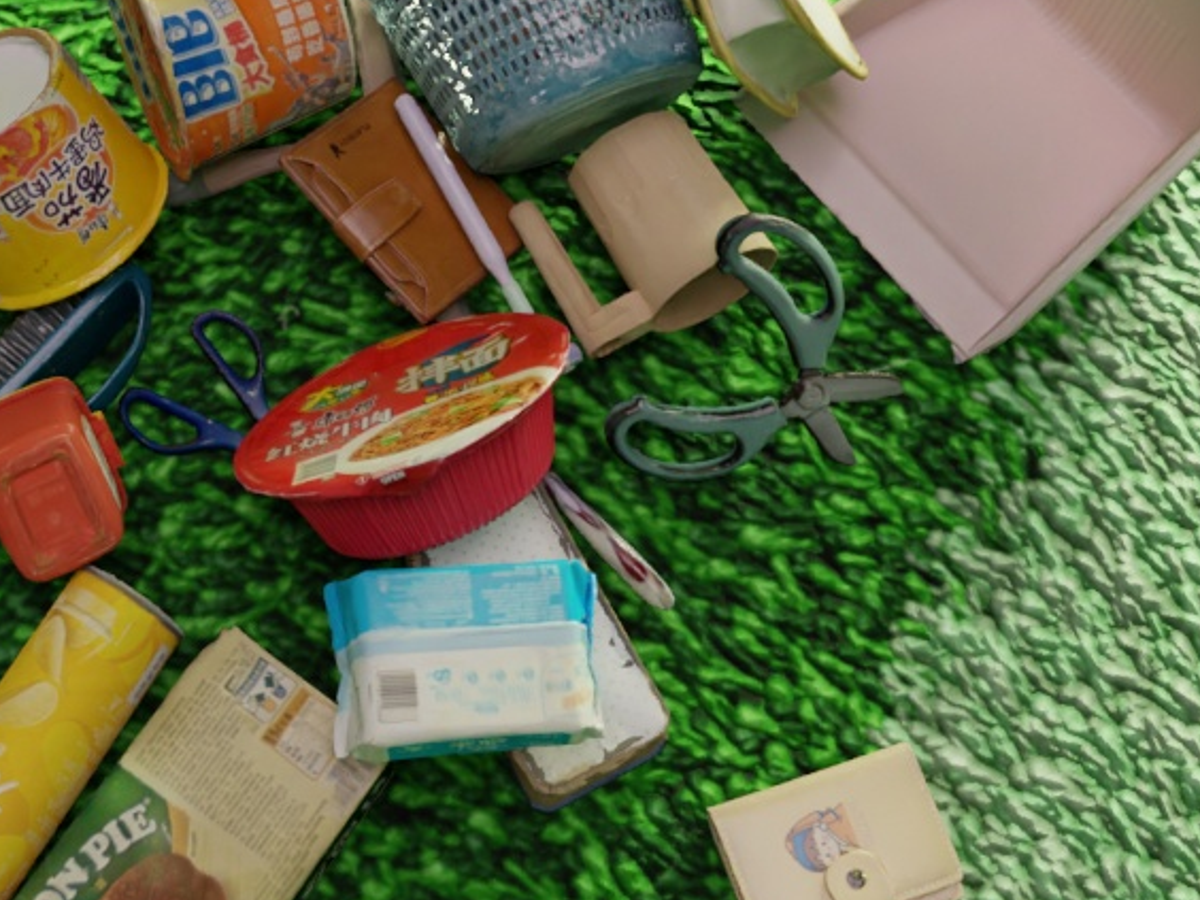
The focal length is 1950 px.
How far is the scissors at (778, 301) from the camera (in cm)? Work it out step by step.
Opposite edges: (809, 231), (660, 478)
Actual size across the view ≈ 16.0 cm
Size in the image = √((809 - 660)² + (478 - 231)²) = 288 px
Depth = focal length × actual size / size in the image = 1950 × 16.0 / 288 = 108.3 cm
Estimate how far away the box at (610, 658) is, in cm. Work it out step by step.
Opposite edges: (478, 527), (613, 781)
Actual size across the view ≈ 15.4 cm
Size in the image = √((613 - 478)² + (781 - 527)²) = 288 px
Depth = focal length × actual size / size in the image = 1950 × 15.4 / 288 = 104.3 cm
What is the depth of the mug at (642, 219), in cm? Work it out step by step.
Opposite edges: (548, 288), (730, 185)
Actual size across the view ≈ 12.2 cm
Size in the image = √((730 - 548)² + (288 - 185)²) = 209 px
Depth = focal length × actual size / size in the image = 1950 × 12.2 / 209 = 113.8 cm
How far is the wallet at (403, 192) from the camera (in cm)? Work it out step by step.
Opposite edges: (331, 119), (482, 282)
Actual size across the view ≈ 13.1 cm
Size in the image = √((482 - 331)² + (282 - 119)²) = 222 px
Depth = focal length × actual size / size in the image = 1950 × 13.1 / 222 = 115.1 cm
